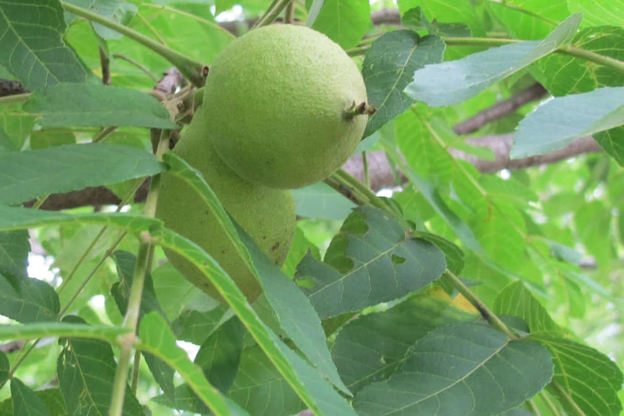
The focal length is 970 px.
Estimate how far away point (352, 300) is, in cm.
32.9
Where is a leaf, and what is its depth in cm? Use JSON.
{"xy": [50, 172], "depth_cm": 28.2}
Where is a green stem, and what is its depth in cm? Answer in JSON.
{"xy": [153, 45], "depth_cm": 35.4}
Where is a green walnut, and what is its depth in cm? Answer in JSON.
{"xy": [238, 203], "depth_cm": 32.8}
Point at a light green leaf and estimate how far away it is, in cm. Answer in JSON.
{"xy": [483, 69], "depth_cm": 30.2}
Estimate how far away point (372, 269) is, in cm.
34.1
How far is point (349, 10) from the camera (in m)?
0.428
